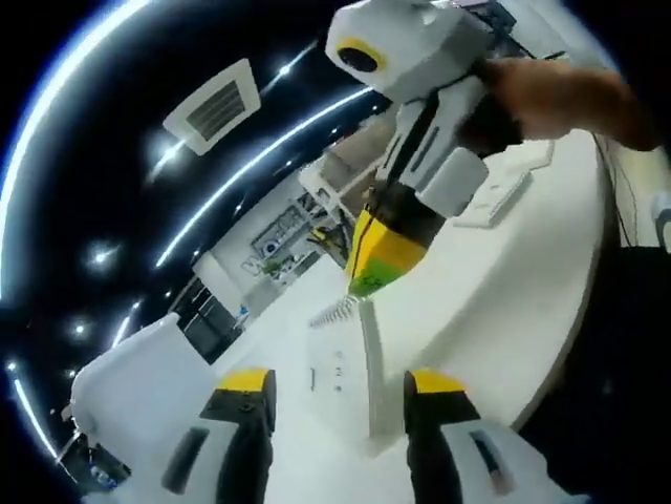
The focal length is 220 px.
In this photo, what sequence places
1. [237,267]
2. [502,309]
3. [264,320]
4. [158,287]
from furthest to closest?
[237,267]
[158,287]
[264,320]
[502,309]

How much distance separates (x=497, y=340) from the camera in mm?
105

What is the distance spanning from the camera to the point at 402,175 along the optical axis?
0.310 feet

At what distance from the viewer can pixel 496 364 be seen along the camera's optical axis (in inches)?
3.68

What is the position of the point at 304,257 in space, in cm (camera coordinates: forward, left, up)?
(299.5, 48.4, 12.1)

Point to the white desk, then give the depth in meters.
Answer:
(514, 282), 0.125 meters

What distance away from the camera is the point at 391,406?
0.128 metres

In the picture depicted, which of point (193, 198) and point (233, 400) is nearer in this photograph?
point (233, 400)

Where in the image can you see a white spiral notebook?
[362, 362]

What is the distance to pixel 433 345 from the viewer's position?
0.485 feet

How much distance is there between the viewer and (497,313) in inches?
4.76

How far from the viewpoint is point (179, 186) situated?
245.7cm

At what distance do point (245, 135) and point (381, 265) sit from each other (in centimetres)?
362.4

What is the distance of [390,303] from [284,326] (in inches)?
15.28

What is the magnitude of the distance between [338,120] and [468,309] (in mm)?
5413

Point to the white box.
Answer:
(137, 379)

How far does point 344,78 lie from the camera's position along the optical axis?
2873 mm

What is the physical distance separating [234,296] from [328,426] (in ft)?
17.987

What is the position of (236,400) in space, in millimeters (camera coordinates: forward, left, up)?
(72, 43, -55)

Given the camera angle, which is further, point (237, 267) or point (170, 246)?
point (237, 267)
